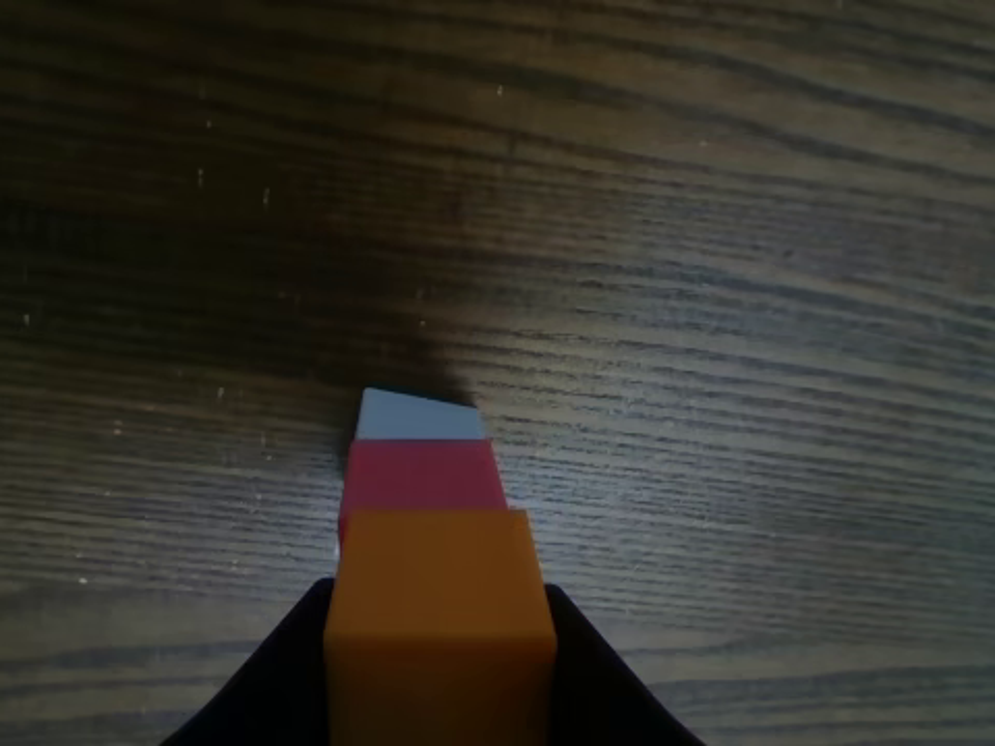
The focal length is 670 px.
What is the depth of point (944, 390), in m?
0.15
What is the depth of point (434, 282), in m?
0.14
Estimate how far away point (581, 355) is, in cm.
14.6
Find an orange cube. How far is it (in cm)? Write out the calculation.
Pixel: (440, 628)
Endpoints: (326, 627), (552, 627)
Apparent size = 552 - 326 = 226 px
Physical size ≈ 2.6 cm
Depth = focal length × physical size / apparent size = 670 × 2.6 / 226 = 7.7 cm
